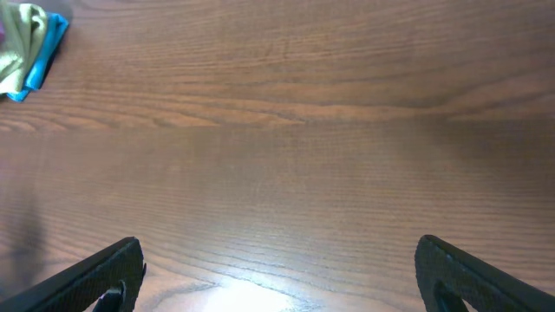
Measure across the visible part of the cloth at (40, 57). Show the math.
Actual span ~ 16.2 cm
Edge pixels: (19, 101), (61, 16)
Span in pixels = sqrt((61 - 19)**2 + (101 - 16)**2) = 95 px
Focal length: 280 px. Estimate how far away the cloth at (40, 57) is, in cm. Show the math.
Depth = focal length * actual span / span in pixels = 280 * 16.2 / 95 = 47.7 cm
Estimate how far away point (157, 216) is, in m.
0.34
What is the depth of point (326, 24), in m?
0.33
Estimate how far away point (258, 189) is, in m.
0.31
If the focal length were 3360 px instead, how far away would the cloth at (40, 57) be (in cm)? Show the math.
Depth = focal length * actual span / span in pixels = 3360 * 16.2 / 95 = 573.0 cm
